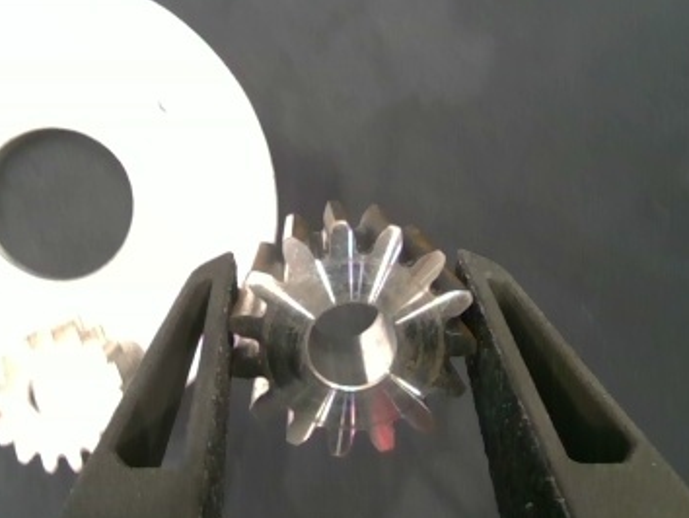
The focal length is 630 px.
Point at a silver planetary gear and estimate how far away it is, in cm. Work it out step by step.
Position in the image: (71, 369)
Endpoints: (20, 461), (88, 327)
Apparent size = √((88 - 20)² + (461 - 327)²) = 150 px
Real size ≈ 4.3 cm
Distance from the camera = focal length · real size / apparent size = 630 · 4.3 / 150 = 18.1 cm
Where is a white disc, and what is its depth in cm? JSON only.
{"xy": [49, 51], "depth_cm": 18.9}
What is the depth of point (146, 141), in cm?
19.7
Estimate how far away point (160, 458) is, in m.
0.088
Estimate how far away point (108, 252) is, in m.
0.208
